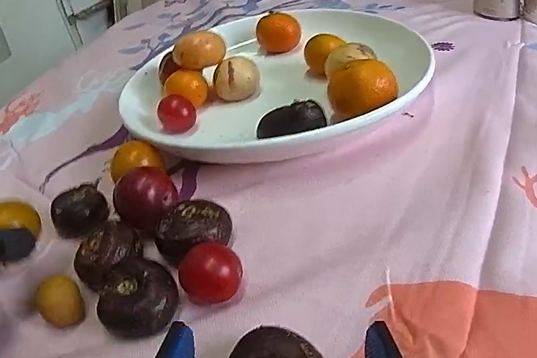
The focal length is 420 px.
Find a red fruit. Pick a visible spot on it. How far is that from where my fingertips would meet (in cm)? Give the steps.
Where the fingertips would meet: pixel (284, 341), depth ≈ 12.9 cm
Red fruit: pixel (145, 191), depth ≈ 22.2 cm
Forward = object depth − fingertip depth = 22.2 − 12.9 = 9.3 cm
Right of the fingertips ≈ -7.7 cm
Down from the fingertips ≈ -5.6 cm
Distance = √(forward² + right² + down²) = √(9.3² + (-7.7)² + (-5.6)²) = 13.3 cm
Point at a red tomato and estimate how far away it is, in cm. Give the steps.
Pixel: (209, 273)
Edges: (178, 273), (242, 273)
Apparent span = 242 − 178 = 64 px
Physical span ≈ 3.0 cm
Depth = focal length × physical span ÷ apparent span = 420 × 3.0 ÷ 64 = 19.7 cm
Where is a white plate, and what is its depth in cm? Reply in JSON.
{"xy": [388, 39], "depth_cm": 33.8}
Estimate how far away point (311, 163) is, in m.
0.263
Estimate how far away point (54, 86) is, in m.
0.478
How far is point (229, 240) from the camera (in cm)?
22.5
